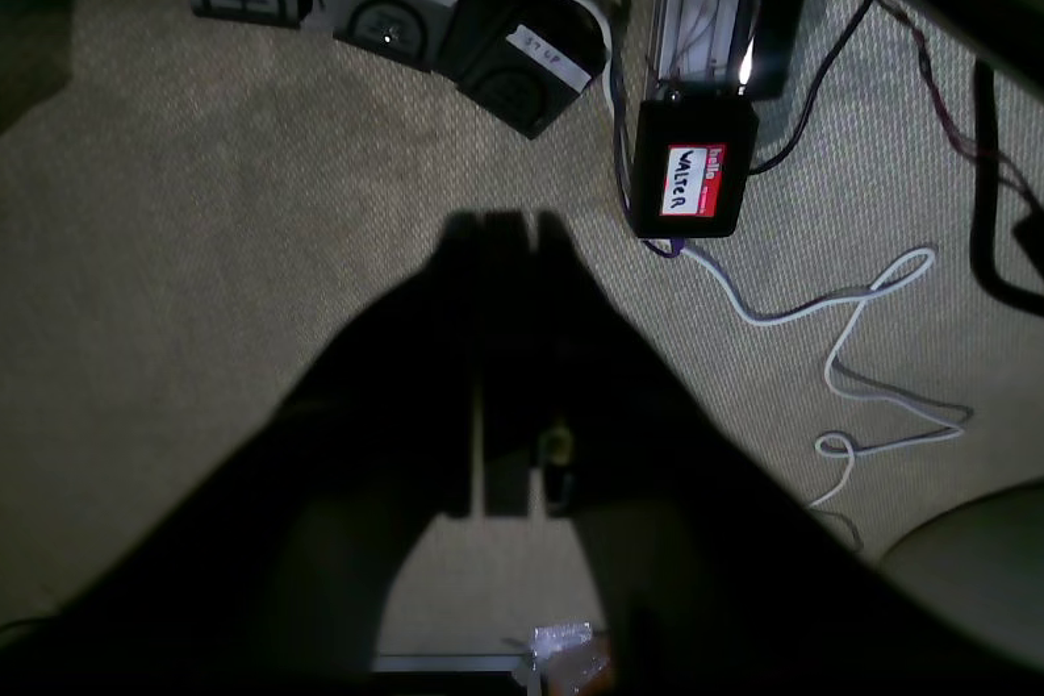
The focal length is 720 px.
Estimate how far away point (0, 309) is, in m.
0.85
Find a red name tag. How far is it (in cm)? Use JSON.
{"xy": [693, 179], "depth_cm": 66.5}
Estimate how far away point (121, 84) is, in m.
0.67
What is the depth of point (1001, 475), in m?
1.18
